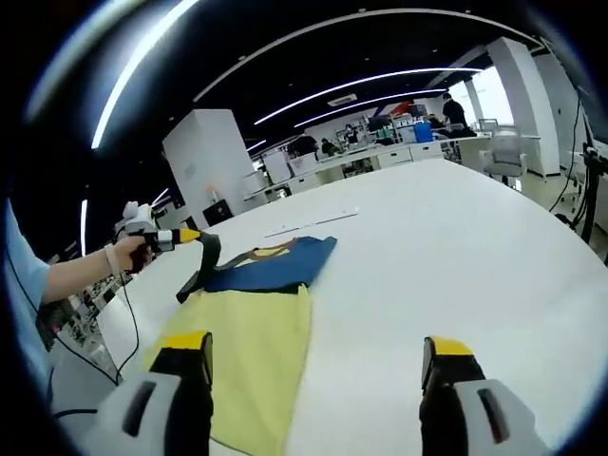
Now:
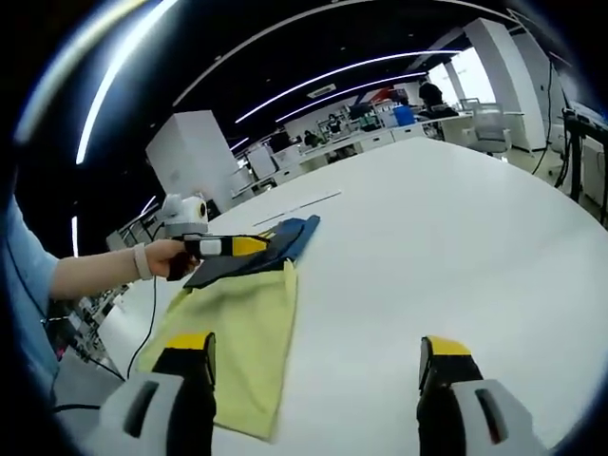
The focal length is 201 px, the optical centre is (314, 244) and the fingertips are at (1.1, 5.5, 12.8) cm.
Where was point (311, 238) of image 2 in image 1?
[326, 262]
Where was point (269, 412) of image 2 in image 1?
[279, 438]
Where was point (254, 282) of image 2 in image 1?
[266, 301]
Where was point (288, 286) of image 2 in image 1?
[301, 312]
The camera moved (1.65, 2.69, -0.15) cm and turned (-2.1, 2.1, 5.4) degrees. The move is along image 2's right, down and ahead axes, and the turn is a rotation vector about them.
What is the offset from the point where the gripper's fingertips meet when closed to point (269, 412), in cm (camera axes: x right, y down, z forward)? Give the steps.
In image 1: (279, 438)
Lens distortion: too large to triangulate
Estimated depth ~ 11.6 cm
Right of the camera ~ -3.6 cm
Down from the camera ~ 13.6 cm
From the fingertips = (right, down, depth) - fingertips = (-3.6, 13.6, 11.6) - (1.1, 5.5, 12.8) = (-4.7, 8.1, -1.2) cm
Between the fingers? no
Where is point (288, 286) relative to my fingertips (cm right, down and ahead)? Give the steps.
In image 1: (301, 312)
Lens distortion: too large to triangulate
Estimated depth ~ 25.0 cm
Right of the camera ~ -3.3 cm
Down from the camera ~ 5.4 cm
From the fingertips = (right, down, depth) - fingertips = (-3.3, 5.4, 25.0) - (1.1, 5.5, 12.8) = (-4.4, -0.1, 12.2) cm
Between the fingers? no
